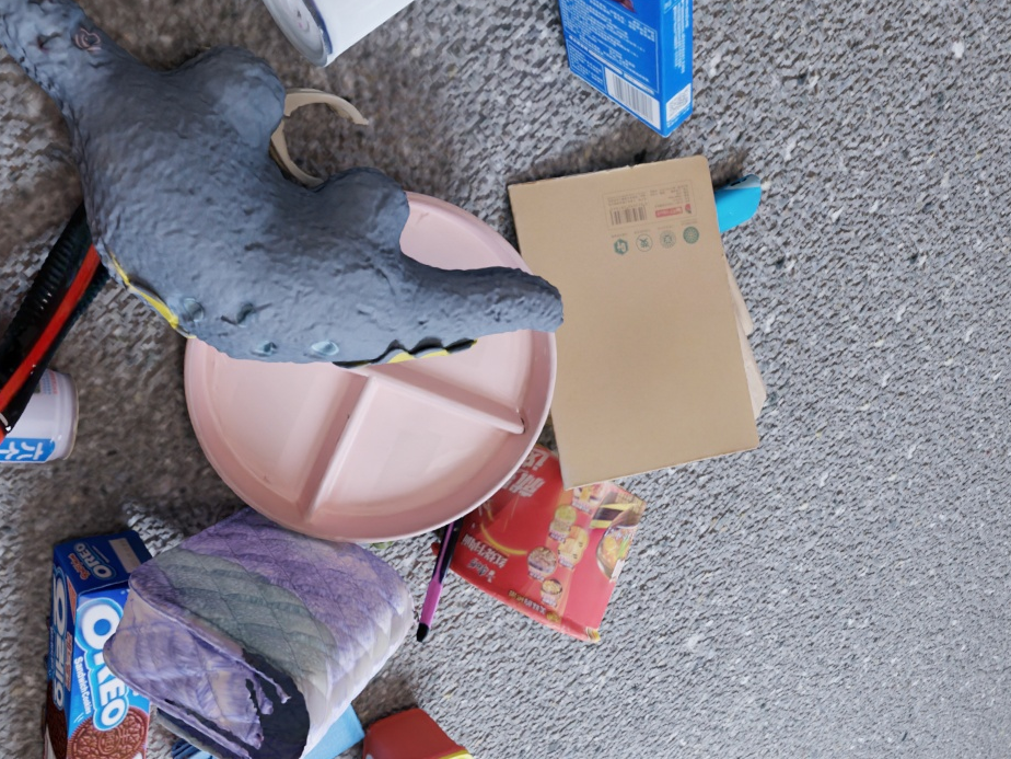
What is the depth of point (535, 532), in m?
0.68
